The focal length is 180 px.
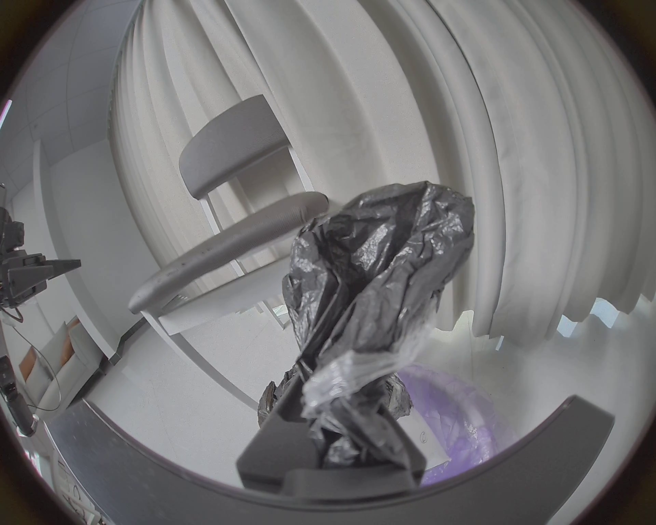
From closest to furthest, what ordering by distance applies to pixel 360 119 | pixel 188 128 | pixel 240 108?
pixel 360 119, pixel 240 108, pixel 188 128

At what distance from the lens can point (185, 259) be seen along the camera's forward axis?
0.167m

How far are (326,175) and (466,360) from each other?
1.726 ft

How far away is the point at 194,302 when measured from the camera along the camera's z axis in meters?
0.201

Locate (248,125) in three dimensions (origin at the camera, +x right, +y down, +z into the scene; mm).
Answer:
(-220, -386, 393)

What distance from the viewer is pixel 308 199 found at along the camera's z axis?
16.7 cm

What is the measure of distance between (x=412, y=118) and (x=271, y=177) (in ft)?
1.561

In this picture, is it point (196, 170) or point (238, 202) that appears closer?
point (196, 170)

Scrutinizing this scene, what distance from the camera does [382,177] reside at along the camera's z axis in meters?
0.343

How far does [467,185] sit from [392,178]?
15.0cm

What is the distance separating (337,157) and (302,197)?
0.699 ft

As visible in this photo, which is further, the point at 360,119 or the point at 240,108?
the point at 240,108

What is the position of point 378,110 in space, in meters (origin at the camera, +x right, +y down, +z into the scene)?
(0.092, -0.278, 0.252)

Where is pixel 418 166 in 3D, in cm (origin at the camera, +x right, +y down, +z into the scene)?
(15.1, -16.2, 25.3)

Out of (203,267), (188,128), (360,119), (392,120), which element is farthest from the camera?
(188,128)

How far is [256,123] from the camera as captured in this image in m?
0.391

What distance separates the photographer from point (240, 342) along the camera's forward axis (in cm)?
73.6

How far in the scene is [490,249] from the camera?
0.752 feet

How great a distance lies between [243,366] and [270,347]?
0.442ft

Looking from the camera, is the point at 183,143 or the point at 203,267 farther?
the point at 183,143

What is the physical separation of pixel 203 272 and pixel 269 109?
47.5 cm

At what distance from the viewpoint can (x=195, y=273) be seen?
171 millimetres

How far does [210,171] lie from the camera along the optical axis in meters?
0.438
